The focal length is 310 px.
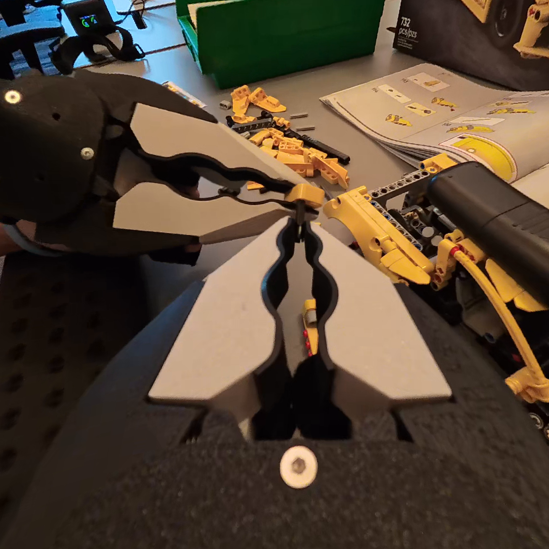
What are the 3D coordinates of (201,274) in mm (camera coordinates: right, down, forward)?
(-58, -1, 258)

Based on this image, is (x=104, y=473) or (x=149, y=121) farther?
(x=149, y=121)

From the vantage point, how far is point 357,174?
1.005 ft

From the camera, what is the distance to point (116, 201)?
0.163m

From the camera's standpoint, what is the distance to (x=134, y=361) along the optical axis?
7.6 centimetres

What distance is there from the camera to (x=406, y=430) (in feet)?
0.193

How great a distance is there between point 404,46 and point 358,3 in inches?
4.06

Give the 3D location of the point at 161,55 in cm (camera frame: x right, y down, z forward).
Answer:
(-20.5, -40.5, 56.5)

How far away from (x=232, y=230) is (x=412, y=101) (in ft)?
1.161

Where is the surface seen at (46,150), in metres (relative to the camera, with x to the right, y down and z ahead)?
(-0.106, -0.059, 0.152)

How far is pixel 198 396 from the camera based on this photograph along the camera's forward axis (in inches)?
2.66

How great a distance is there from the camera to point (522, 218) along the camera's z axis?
142mm

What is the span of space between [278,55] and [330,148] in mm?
221

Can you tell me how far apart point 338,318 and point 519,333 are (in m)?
0.112

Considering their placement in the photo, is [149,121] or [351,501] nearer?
[351,501]

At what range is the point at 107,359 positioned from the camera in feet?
0.673

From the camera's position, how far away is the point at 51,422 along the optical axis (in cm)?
18.8

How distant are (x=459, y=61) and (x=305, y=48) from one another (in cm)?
22.4

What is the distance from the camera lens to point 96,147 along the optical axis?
15.3 cm

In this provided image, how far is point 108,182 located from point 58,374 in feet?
0.399
